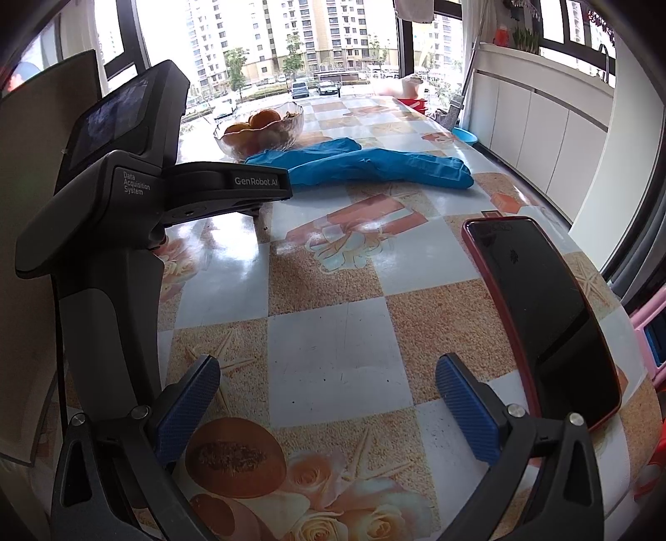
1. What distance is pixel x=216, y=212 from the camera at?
~13.4 cm
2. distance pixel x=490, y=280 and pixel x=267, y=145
~27.4 cm
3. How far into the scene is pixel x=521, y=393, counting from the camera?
~9.4 cm
